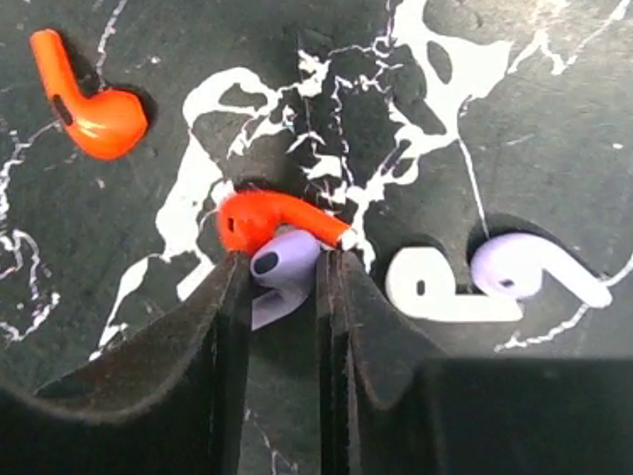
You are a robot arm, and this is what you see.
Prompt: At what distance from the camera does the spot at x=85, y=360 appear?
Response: It's 18.0 cm away.

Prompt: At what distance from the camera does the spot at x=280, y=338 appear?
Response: It's 17.2 cm away.

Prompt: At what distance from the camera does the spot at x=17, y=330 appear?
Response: It's 17.9 cm away.

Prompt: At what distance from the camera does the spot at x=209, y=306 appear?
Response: It's 10.6 cm away.

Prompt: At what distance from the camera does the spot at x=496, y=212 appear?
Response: It's 15.5 cm away.

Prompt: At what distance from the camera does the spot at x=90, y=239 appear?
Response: It's 16.8 cm away.

